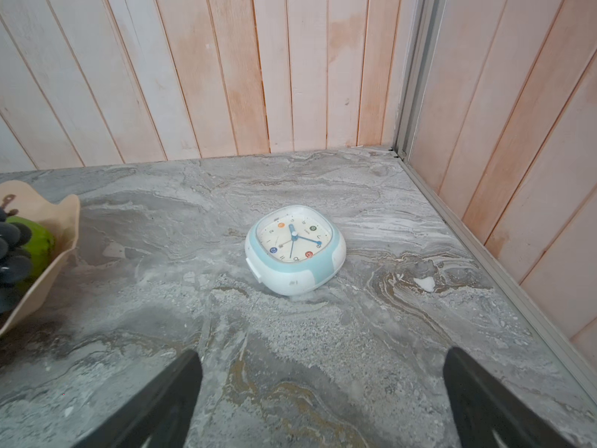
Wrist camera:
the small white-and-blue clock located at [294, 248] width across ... 96 millimetres
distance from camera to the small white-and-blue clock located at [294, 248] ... 254 millimetres
